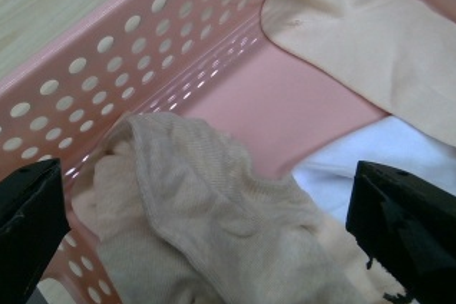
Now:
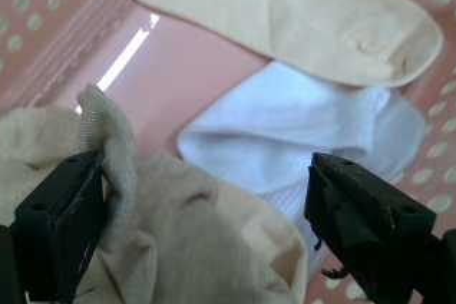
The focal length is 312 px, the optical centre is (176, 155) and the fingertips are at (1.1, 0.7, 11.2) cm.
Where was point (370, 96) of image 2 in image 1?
out of view
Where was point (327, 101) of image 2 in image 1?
[444, 164]
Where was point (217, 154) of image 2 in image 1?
[327, 191]
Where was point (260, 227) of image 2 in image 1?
[363, 269]
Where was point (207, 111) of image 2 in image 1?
[322, 149]
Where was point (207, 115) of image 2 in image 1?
[322, 153]
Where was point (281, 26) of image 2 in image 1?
[405, 85]
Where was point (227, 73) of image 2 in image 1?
[343, 119]
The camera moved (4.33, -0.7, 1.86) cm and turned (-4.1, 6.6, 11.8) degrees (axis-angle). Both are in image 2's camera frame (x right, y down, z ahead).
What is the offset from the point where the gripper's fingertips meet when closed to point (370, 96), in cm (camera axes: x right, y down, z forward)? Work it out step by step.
Same point in image 1: out of view, so can't triangulate
Depth by eye ≈ 15.8 cm
Right of the camera ≈ 10.0 cm
Down from the camera ≈ -3.0 cm
Offset = (right, down, depth) - fingertips = (10.0, -3.0, 15.8) - (1.1, 0.7, 11.2) = (8.9, -3.7, 4.6) cm
Between the fingers? no
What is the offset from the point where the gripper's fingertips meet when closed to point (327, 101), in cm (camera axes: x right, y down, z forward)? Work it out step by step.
Same point in image 1: (444, 164)
Lens distortion: small
Without the rotation = (444, 164) rotated by (4.1, -6.6, -11.8) degrees = (383, 95)
Shift in x = 383 - 327 = 56 px
Pixels from centre = 383 - 176 = 207 px
Depth = (focal length × move right - pixels from centre × move ahead) / shift = (312 × 4.33 - 207 × 1.86) / 56 = (1350.96 - 385.02) / 56 = 965.94 / 56 = 17.2 cm
Right of the camera = (x - centre x) × depth / focal length = (327 - 176) × 17.2 / 312 = 8.3 cm
Down from the camera = (y - centre y) × depth / focal length = (101 - 155) × 17.2 / 312 = -3.0 cm
Offset = (right, down, depth) - fingertips = (8.3, -3.0, 17.2) - (1.1, 0.7, 11.2) = (7.2, -3.7, 6.0) cm
Between the fingers? no
